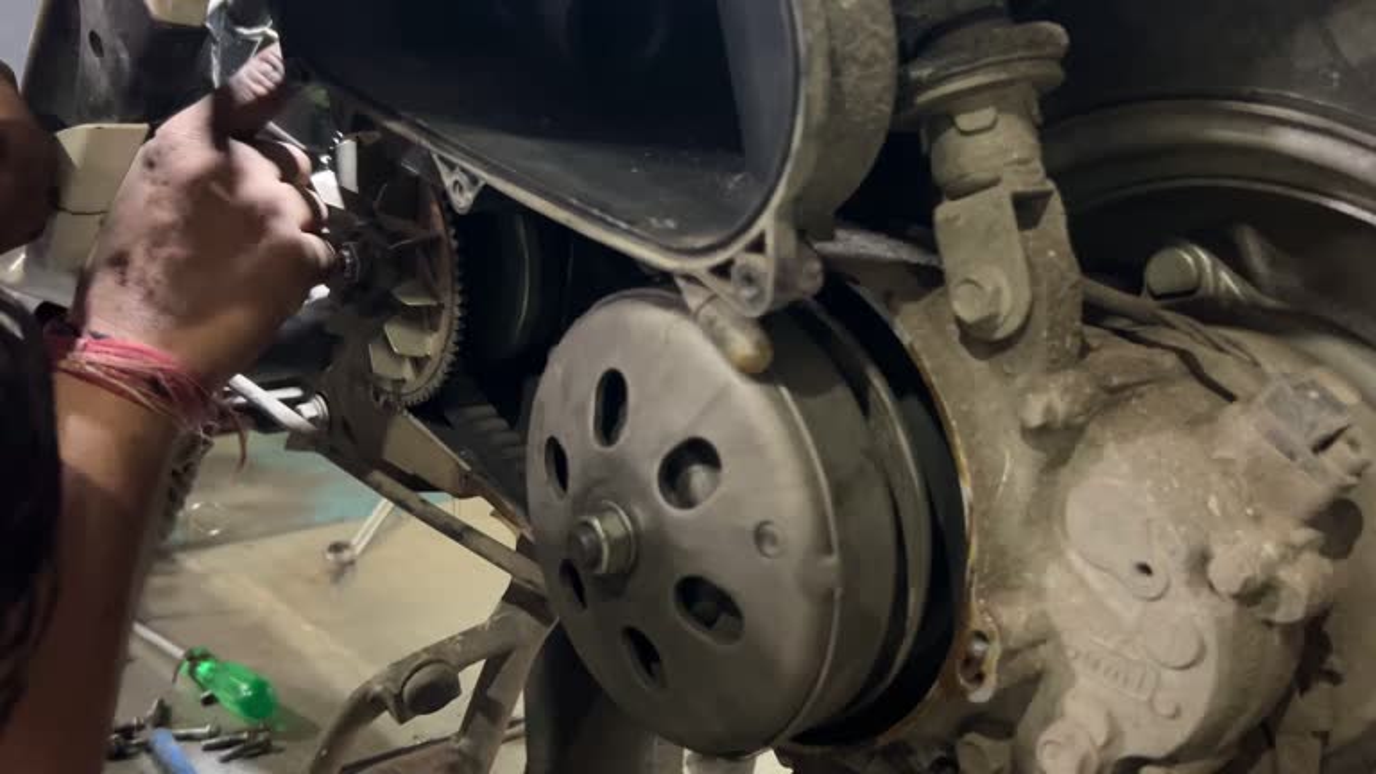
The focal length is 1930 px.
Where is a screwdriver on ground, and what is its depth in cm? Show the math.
Location: (219, 678)
Edge pixels: (135, 626), (276, 710)
Size in the image = √((276 - 135)² + (710 - 626)²) = 164 px
True size ≈ 15.0 cm
Distance from the camera = focal length · true size / size in the image = 1930 · 15.0 / 164 = 176.5 cm
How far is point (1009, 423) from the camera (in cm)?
83.4
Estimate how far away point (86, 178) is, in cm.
95.6
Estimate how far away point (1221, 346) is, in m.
0.862
